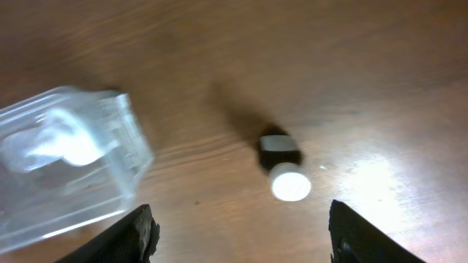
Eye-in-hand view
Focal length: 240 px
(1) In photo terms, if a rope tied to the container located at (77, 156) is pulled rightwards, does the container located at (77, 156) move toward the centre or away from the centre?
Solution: toward the centre
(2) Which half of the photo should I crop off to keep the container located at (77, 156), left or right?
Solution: right
